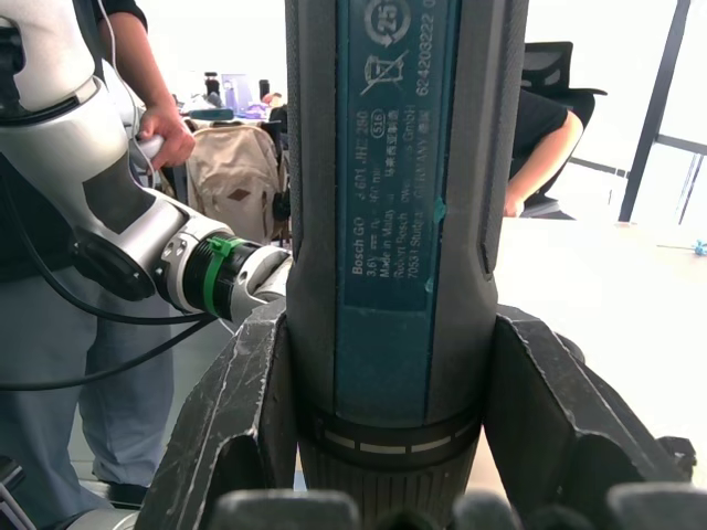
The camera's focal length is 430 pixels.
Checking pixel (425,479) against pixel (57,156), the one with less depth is pixel (425,479).
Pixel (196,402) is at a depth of 62 millimetres.
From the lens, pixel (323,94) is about 61 millimetres away.
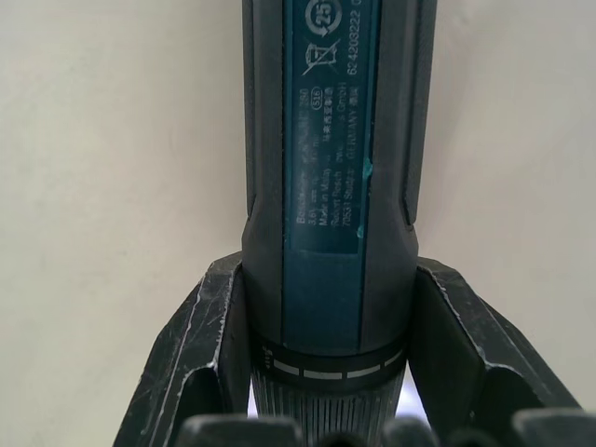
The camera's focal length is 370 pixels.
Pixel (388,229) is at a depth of 68 millimetres.
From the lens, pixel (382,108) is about 63 millimetres away.
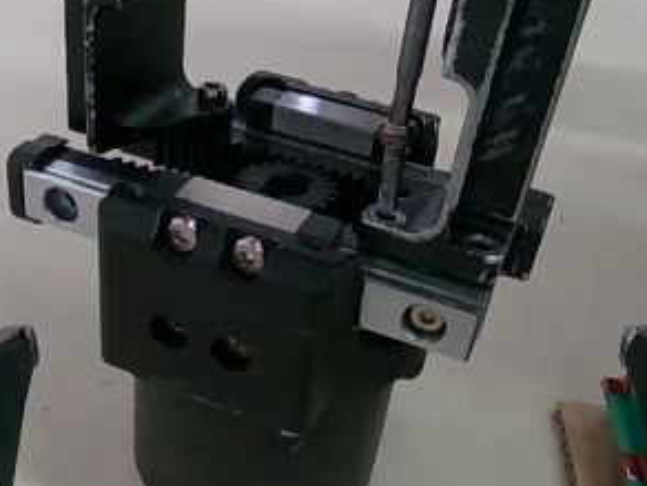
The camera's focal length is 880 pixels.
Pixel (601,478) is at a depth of 176 millimetres.
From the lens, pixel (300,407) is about 126 millimetres away.
